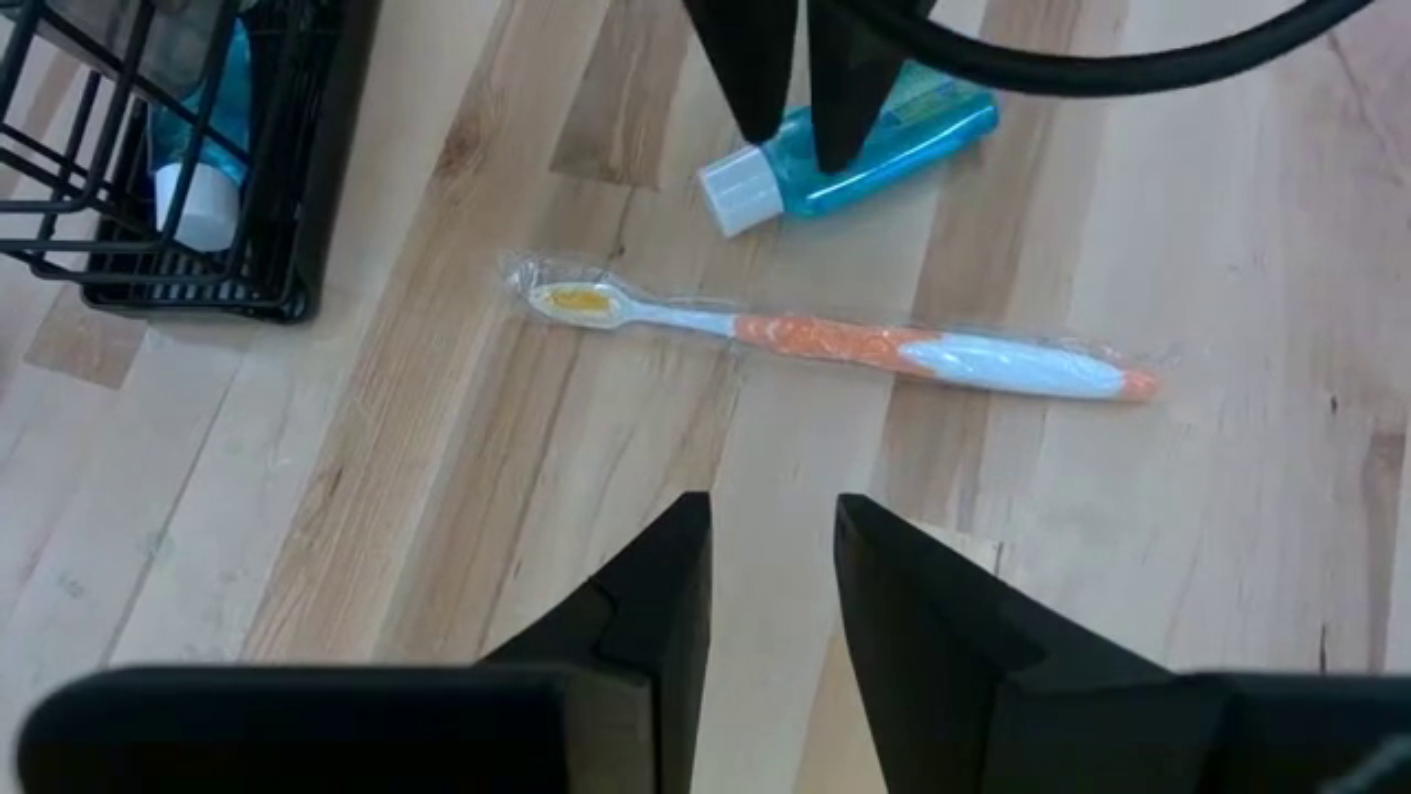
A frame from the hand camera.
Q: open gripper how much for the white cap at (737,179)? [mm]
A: Around 21 mm, I'd say.
